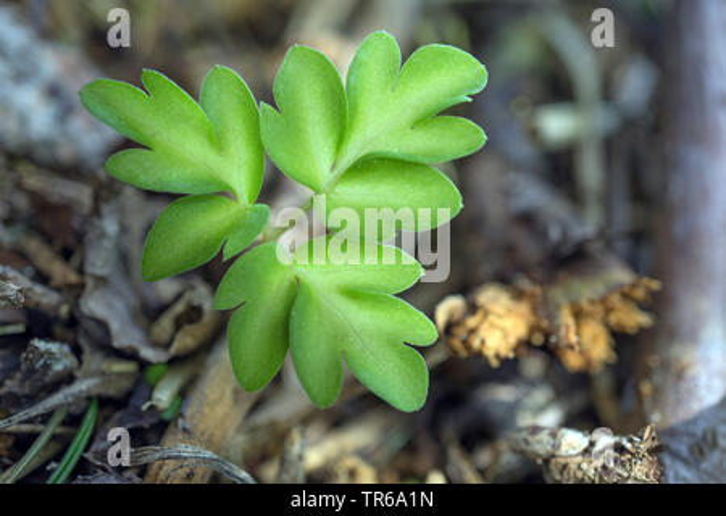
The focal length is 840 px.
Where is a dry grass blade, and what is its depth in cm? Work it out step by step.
Position in the image: (191, 457)
Edges: (133, 450), (254, 479)
Apparent size = sqrt((254 - 133)^2 + (479 - 450)^2) = 124 px
Real size: about 1.5 cm
Depth = focal length * real size / apparent size = 840 * 1.5 / 124 = 10.2 cm
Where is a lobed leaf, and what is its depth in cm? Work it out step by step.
Position in the image: (328, 321)
Edges: (216, 295), (433, 341)
Apparent size = sqrt((433 - 216)^2 + (341 - 295)^2) = 222 px
Real size: about 2.5 cm
Depth = focal length * real size / apparent size = 840 * 2.5 / 222 = 9.5 cm
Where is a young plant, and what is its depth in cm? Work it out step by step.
Position in the image: (323, 158)
Edges: (223, 68), (423, 400)
Apparent size = sqrt((423 - 223)^2 + (400 - 68)^2) = 388 px
Real size: about 4.4 cm
Depth = focal length * real size / apparent size = 840 * 4.4 / 388 = 9.5 cm
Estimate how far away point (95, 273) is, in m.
0.11
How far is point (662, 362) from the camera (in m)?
0.12
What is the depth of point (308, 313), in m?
0.10
